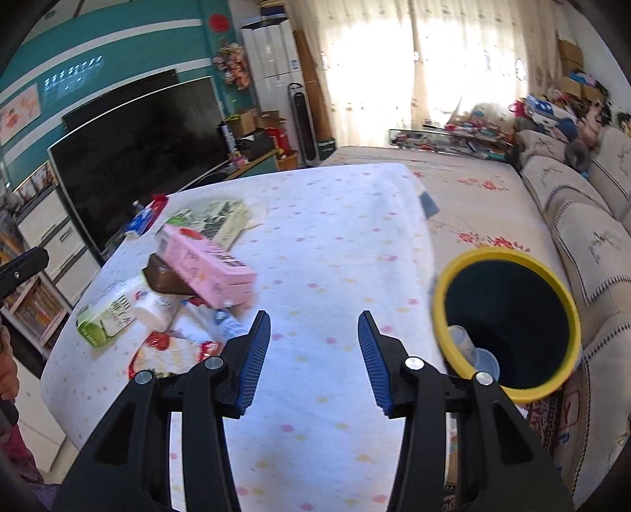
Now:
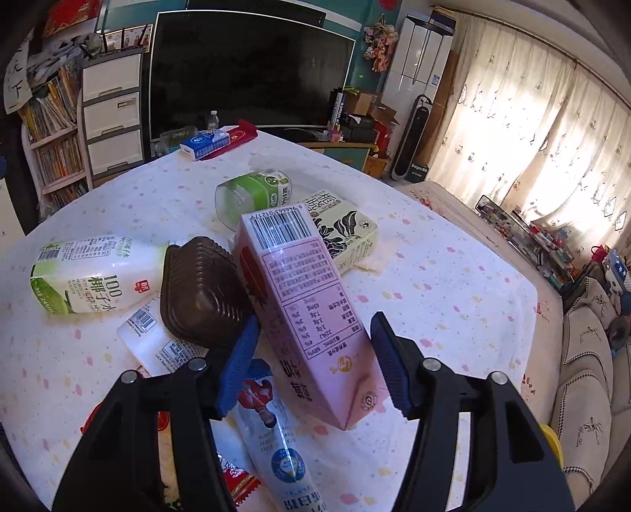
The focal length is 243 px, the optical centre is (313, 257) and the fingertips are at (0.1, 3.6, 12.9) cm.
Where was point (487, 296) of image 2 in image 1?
[349, 192]
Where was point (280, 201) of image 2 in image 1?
[190, 223]
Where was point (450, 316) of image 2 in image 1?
[319, 219]
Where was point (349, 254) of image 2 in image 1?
[231, 222]
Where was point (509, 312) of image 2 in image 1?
[375, 191]
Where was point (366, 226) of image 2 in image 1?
[235, 203]
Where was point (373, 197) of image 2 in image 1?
[249, 187]
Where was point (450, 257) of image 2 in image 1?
[311, 188]
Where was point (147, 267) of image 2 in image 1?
[137, 283]
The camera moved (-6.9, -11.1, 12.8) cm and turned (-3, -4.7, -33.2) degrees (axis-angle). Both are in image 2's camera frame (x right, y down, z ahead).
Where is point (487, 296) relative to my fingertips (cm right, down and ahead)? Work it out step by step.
Same point in image 1: (349, 192)
Lens distortion: too large to triangulate
Depth by eye ≈ 23.1 cm
Right of the camera ≈ 20.7 cm
Down from the camera ≈ 4.6 cm
From the fingertips = (right, down, depth) − fingertips = (20.7, 4.6, 23.1) − (0.1, 3.6, 12.9) = (20.6, 1.0, 10.2) cm
Is that point where the fingertips would close? no
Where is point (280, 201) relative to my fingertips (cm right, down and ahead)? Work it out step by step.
Same point in image 1: (190, 223)
Lens distortion: too large to triangulate
Depth by eye ≈ 24.4 cm
Right of the camera = (x − centre x) × depth ÷ focal length = (280 − 313) × 24.4 ÷ 243 = -3.3 cm
Down from the camera = (y − centre y) × depth ÷ focal length = (201 − 257) × 24.4 ÷ 243 = -5.6 cm
From the fingertips = (right, down, depth) − fingertips = (-3.3, -5.6, 24.4) − (0.1, 3.6, 12.9) = (-3.4, -9.2, 11.5) cm
Is that point where the fingertips would close? no
